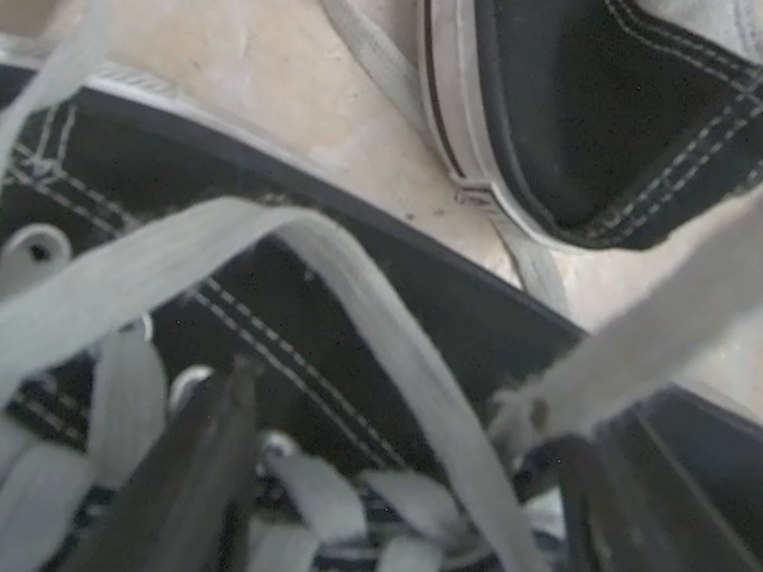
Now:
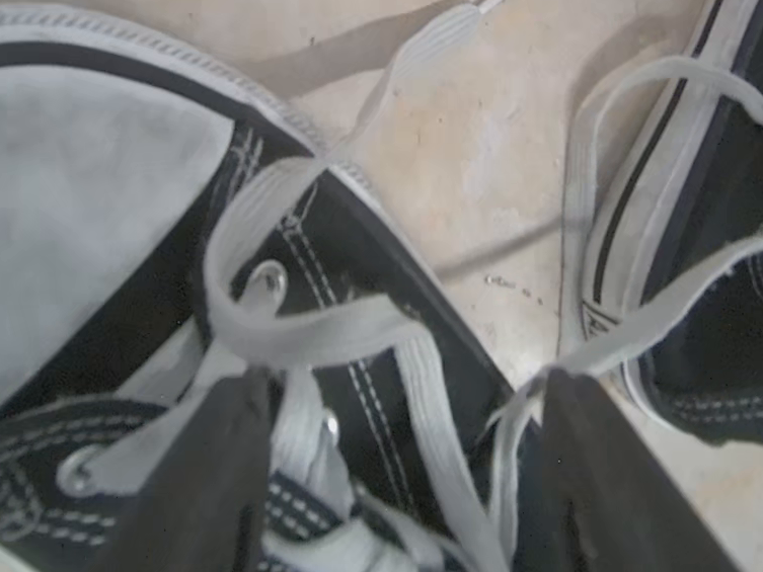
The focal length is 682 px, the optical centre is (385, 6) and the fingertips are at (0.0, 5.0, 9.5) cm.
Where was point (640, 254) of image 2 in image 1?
[468, 97]
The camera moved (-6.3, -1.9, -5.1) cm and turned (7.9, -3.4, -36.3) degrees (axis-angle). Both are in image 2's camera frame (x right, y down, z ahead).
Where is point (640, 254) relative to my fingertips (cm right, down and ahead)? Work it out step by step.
Match in image 1: (468, 97)
Lens distortion: small
Corrected for the turn = (468, 97) rotated by (-7.9, 3.4, 36.3) degrees = (408, 236)
Disparity in x = 408 − 640 = -232 px
Pixels from centre = 408 − 385 = 23 px
Depth = (focal length × move right − pixels from centre × move ahead) ÷ disparity = (682 × (-6.3) − 23 × (-5.1)) ÷ (-232) = (-4296.6 − (-117.3)) ÷ (-232) = -4179.3 ÷ (-232) = 18.0 cm
Right of the camera ≈ 6.7 cm
Down from the camera ≈ 6.1 cm
Offset = (right, down, depth) − fingertips = (6.7, 6.1, 18.0) − (0.0, 5.0, 9.5) = (6.7, 1.1, 8.5) cm
Is that point where the fingertips would close? no
